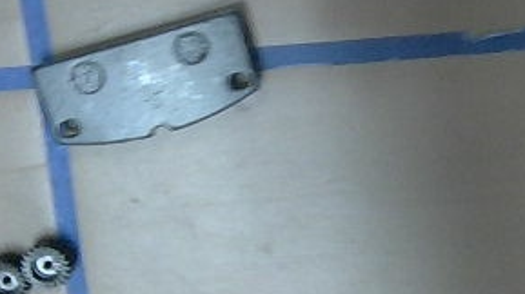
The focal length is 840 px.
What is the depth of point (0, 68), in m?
0.356
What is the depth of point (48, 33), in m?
0.351
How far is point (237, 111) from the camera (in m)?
0.359
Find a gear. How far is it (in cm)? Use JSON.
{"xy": [49, 265], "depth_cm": 37.7}
